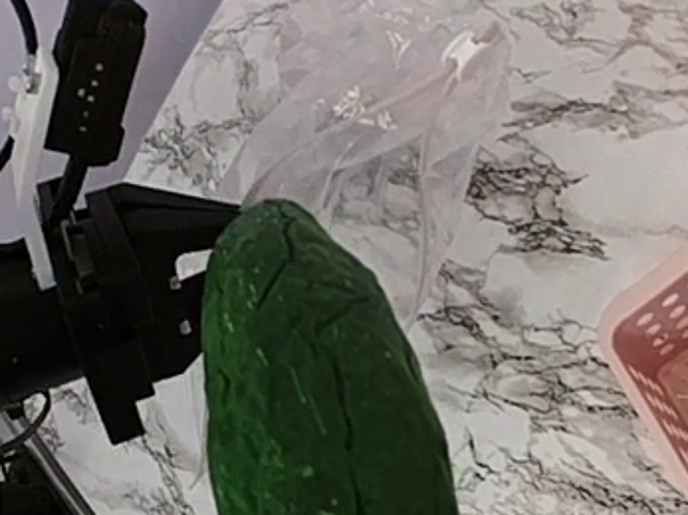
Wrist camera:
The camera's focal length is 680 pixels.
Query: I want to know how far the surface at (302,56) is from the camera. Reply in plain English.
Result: About 624 mm from the camera.
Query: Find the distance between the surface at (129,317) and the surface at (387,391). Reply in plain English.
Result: approx 150 mm
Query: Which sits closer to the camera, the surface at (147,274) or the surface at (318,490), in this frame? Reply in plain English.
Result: Going with the surface at (318,490).
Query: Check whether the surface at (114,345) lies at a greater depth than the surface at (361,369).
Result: Yes
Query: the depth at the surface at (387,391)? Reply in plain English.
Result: I'd estimate 81 mm.
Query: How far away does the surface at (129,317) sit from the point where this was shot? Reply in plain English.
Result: About 211 mm from the camera.
